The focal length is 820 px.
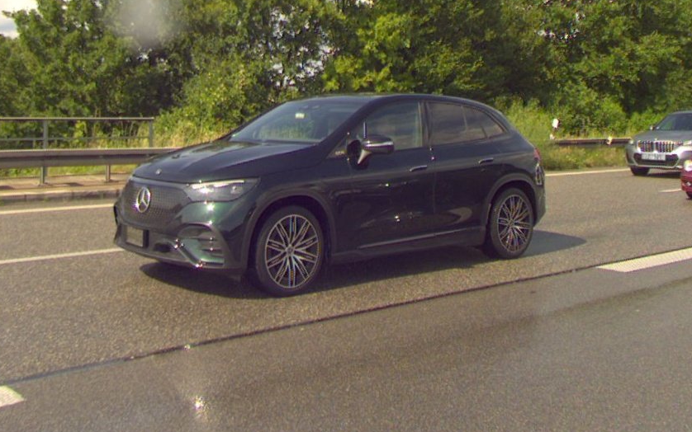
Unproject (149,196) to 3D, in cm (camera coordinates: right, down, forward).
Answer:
(-166, -14, 683)

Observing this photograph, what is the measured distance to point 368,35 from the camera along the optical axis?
82.2ft

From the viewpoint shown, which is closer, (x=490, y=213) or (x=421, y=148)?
(x=421, y=148)

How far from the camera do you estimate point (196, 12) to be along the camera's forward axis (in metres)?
22.7

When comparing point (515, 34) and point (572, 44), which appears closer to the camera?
point (515, 34)

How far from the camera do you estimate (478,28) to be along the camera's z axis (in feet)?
104

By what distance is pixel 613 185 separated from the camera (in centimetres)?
1721

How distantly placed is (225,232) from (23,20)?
18.5 m

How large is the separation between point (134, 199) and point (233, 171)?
3.98 feet

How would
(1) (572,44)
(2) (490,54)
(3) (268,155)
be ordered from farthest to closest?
(1) (572,44)
(2) (490,54)
(3) (268,155)

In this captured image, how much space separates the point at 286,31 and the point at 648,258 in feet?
52.9

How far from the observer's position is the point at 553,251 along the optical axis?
9.05 metres

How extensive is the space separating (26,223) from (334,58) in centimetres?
1538

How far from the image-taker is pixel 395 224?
7.56 metres

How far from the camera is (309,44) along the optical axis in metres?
24.1

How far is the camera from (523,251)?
352 inches

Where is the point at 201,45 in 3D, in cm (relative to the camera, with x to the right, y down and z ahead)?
(-426, -479, 2353)

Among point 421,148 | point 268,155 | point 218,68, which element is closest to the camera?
point 268,155

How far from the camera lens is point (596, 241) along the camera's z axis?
9.98m

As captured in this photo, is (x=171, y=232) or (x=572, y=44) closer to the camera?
(x=171, y=232)

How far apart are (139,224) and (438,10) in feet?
73.1

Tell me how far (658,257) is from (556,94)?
78.0 ft

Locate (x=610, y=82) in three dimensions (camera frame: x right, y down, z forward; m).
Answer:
(11.53, -5.72, 37.69)
